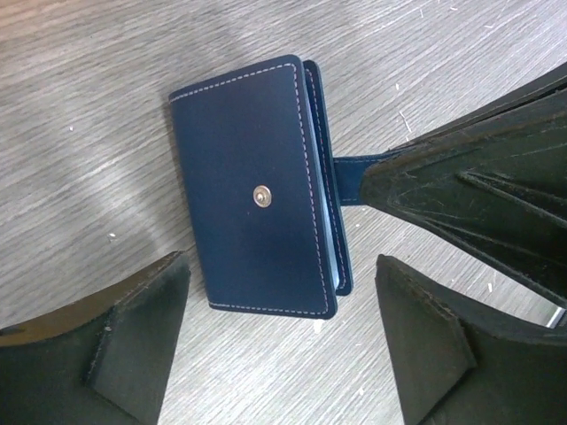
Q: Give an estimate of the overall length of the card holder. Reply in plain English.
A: That's around 10.6 cm.
